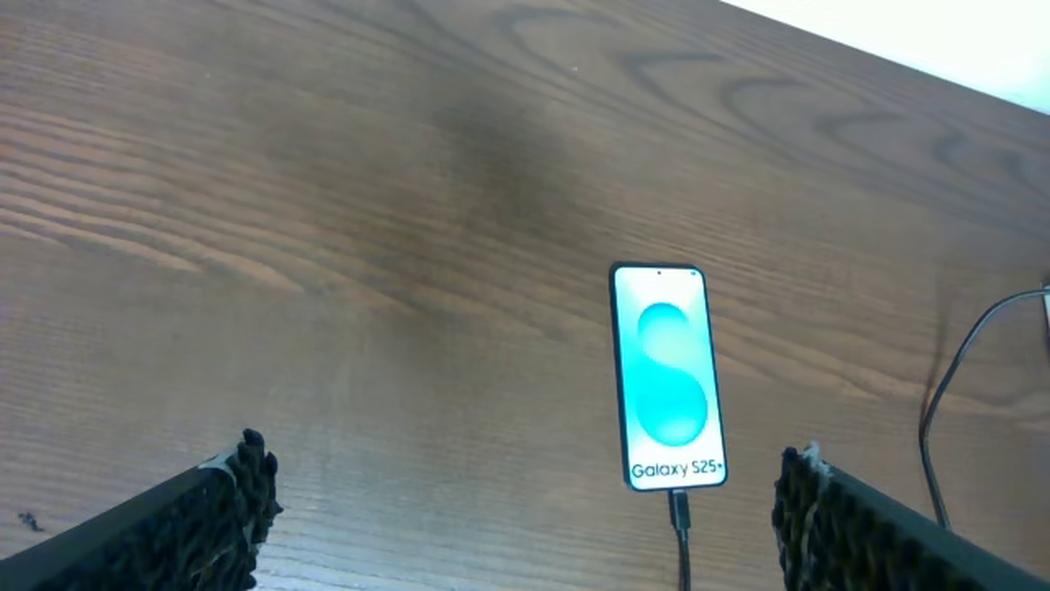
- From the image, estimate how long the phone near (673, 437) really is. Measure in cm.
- Around 15.9 cm, longest side.
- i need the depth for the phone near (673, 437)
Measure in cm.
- About 36.8 cm.
